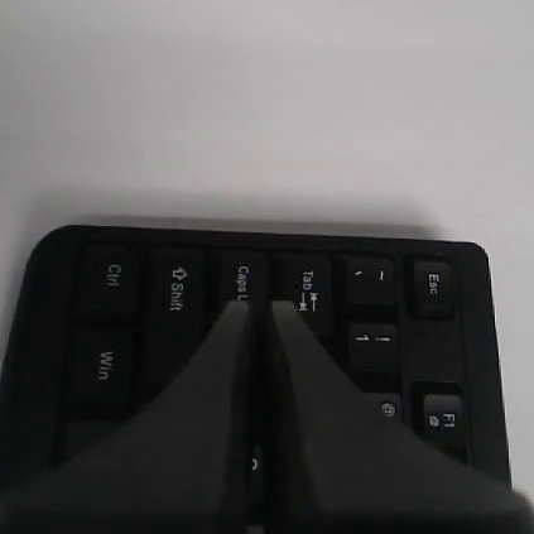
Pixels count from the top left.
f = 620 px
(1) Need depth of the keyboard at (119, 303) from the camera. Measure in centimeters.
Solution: around 17.7 cm
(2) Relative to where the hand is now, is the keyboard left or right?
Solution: left
